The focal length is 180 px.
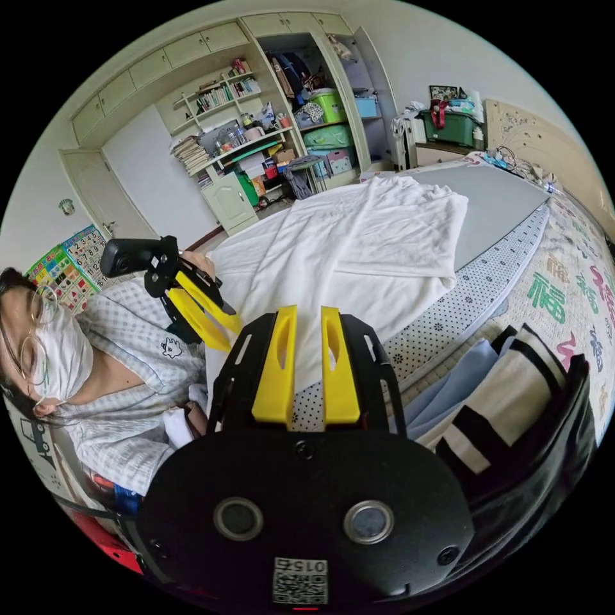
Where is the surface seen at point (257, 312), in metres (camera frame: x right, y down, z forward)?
(-0.079, 0.000, 0.270)

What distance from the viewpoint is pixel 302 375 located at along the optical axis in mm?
205

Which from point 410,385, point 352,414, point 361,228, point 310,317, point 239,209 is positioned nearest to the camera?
point 352,414

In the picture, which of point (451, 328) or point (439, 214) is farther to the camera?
point (439, 214)

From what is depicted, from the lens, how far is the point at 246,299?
0.296m

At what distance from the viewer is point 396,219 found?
0.317m

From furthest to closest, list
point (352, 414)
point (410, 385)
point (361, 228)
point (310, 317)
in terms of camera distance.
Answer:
point (361, 228) > point (310, 317) > point (410, 385) > point (352, 414)

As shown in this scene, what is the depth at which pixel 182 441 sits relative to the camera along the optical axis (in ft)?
0.776

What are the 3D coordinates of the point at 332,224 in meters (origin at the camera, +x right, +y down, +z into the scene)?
(0.052, -0.192, 0.365)

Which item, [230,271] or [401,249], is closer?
[401,249]

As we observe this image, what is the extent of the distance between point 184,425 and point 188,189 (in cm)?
278.9

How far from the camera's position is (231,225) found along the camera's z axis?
188.7 centimetres

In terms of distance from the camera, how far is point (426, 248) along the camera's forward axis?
232 millimetres

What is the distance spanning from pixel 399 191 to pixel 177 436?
30.45 inches

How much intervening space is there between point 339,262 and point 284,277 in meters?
0.092

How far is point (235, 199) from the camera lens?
5.580ft

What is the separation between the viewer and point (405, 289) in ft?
0.711

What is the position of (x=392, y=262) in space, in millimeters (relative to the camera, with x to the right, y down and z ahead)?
(122, -73, 242)

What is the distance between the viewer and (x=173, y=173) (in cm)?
153.5

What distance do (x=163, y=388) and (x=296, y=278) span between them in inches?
13.48

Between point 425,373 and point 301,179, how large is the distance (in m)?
2.119

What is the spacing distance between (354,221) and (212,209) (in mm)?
2019

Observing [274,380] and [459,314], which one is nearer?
[274,380]
